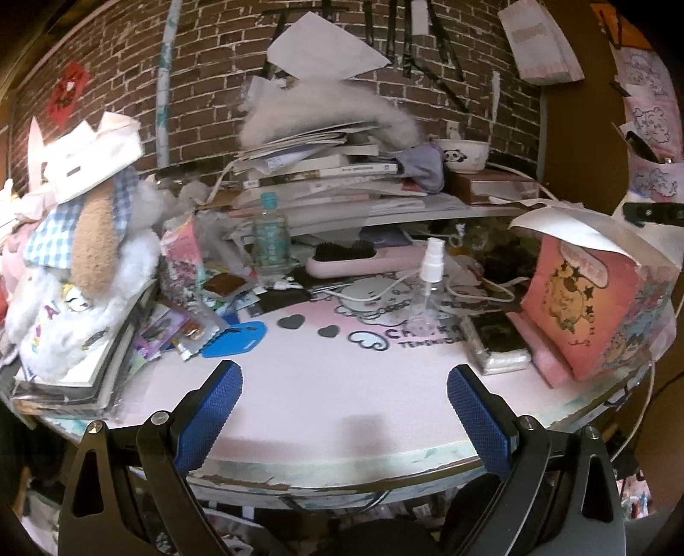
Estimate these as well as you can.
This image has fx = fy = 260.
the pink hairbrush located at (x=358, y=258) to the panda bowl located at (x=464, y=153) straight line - 0.276 metres
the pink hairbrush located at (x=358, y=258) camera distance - 0.345 metres
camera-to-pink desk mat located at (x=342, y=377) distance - 0.213 metres
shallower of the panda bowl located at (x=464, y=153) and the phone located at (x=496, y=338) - the phone
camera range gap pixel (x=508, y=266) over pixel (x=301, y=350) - 0.089 metres
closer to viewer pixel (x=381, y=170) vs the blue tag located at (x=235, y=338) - the blue tag located at (x=235, y=338)
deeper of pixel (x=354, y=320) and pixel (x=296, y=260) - pixel (x=296, y=260)
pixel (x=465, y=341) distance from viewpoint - 0.248 metres
